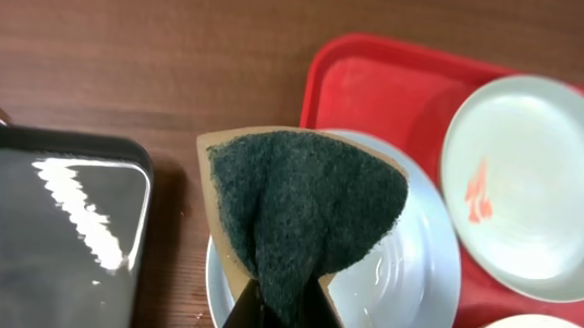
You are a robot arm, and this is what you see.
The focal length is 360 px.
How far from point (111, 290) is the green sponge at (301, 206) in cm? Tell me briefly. 20.5 cm
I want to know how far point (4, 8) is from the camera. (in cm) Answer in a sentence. Point (4, 8) sits about 26.8 cm away.
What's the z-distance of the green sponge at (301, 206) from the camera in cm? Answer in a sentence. That's 9.1 cm.
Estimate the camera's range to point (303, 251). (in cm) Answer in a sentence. The camera is 8.7 cm from point (303, 251).
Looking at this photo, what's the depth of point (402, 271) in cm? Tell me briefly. Roughly 26.5 cm.
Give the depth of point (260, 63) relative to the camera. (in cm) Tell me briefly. 29.3 cm or so.
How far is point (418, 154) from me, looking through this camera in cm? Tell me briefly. 29.6 cm from the camera.
